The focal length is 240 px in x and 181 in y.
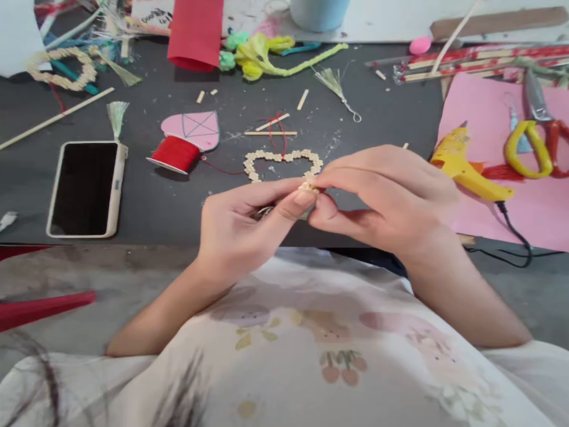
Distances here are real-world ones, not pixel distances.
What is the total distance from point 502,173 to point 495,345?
26.9 cm

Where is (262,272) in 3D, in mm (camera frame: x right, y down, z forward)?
(-25, 92, 284)

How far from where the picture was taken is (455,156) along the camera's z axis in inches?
12.03

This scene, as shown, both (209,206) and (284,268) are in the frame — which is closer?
(209,206)

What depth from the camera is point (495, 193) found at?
1.004 ft

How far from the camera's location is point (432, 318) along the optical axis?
200 millimetres

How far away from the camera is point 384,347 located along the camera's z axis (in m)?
0.170

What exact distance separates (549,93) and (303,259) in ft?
1.524

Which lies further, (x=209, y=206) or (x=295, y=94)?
(x=295, y=94)

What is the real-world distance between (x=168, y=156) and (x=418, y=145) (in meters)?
0.329

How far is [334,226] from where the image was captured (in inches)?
6.20

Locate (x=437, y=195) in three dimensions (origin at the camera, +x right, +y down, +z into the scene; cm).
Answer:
(7.9, -1.3, 12.6)

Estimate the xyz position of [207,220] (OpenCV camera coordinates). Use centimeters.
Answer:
(-5.1, 0.6, 16.1)

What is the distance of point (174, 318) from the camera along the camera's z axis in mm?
208

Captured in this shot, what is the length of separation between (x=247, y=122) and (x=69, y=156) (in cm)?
24.3

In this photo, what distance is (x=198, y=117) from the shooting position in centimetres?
33.0

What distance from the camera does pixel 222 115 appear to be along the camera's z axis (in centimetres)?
33.1

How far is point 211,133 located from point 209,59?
12.5cm

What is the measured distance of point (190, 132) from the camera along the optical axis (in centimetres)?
32.6

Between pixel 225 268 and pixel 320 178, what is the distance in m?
0.102
